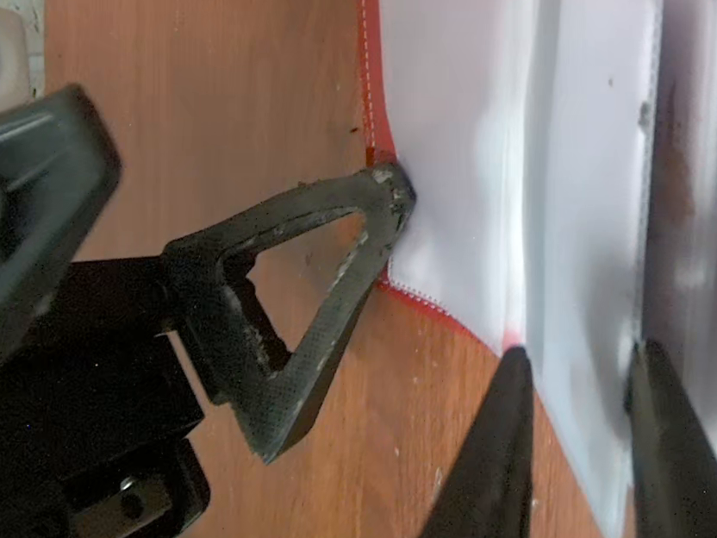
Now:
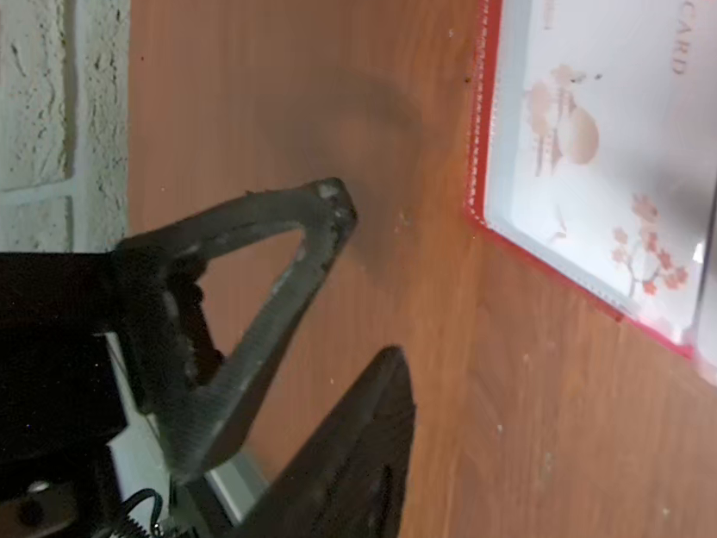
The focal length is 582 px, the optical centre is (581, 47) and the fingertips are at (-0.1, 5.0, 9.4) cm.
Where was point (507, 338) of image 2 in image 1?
[398, 364]
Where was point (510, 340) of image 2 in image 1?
[401, 365]
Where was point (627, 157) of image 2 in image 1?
[477, 192]
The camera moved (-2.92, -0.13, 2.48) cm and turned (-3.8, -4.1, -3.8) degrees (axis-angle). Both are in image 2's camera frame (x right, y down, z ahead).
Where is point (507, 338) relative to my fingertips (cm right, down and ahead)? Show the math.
In image 1: (398, 364)
Lens distortion: small
Without the rotation = (398, 364) rotated by (3.8, 4.1, 3.8) degrees = (430, 299)
Disparity in x = 430 − 507 = -77 px
Pixels from centre = 430 − 581 = -151 px
Depth = (focal length × move right − pixels from centre × move ahead) / disparity = (582 × (-2.92) − (-151) × 2.48) / (-77) = (-1699.44 − (-374.48)) / (-77) = -1324.96 / (-77) = 17.2 cm
Right of the camera ≈ -2.2 cm
Down from the camera ≈ 8.1 cm
Offset = (right, down, depth) − fingertips = (-2.2, 8.1, 17.2) − (-0.1, 5.0, 9.4) = (-2.1, 3.1, 7.8) cm
Would the fingertips close on that exact spot? no
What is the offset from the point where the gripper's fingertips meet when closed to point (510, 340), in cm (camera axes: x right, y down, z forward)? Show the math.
In image 1: (401, 365)
Lens distortion: small
Without the rotation = (401, 365) rotated by (3.8, 4.1, 3.8) degrees = (432, 300)
Disparity in x = 432 − 510 = -78 px
Pixels from centre = 432 − 581 = -149 px
Depth = (focal length × move right − pixels from centre × move ahead) / disparity = (582 × (-2.92) − (-149) × 2.48) / (-78) = (-1699.44 − (-369.52)) / (-78) = -1329.92 / (-78) = 17.1 cm
Right of the camera ≈ -2.1 cm
Down from the camera ≈ 8.1 cm
Offset = (right, down, depth) − fingertips = (-2.1, 8.1, 17.1) − (-0.1, 5.0, 9.4) = (-2.0, 3.1, 7.7) cm
Would the fingertips close on that exact spot? no
